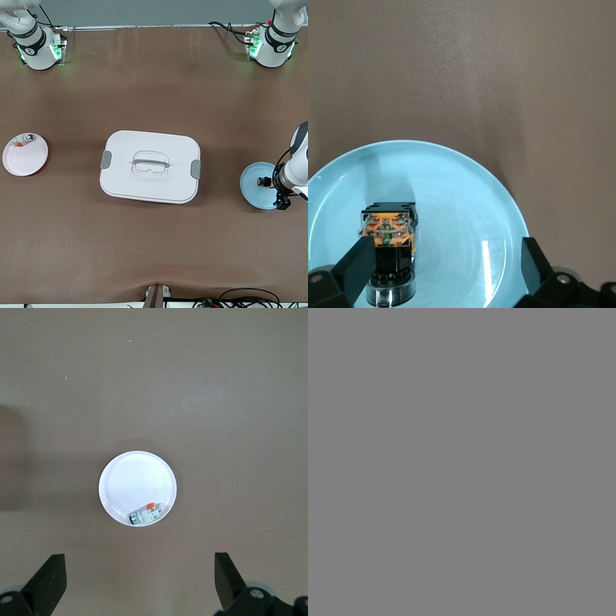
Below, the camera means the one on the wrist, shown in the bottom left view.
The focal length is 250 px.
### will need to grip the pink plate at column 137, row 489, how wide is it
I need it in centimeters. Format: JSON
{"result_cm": 18.3}

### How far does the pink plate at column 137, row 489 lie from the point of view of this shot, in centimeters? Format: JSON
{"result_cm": 61.5}

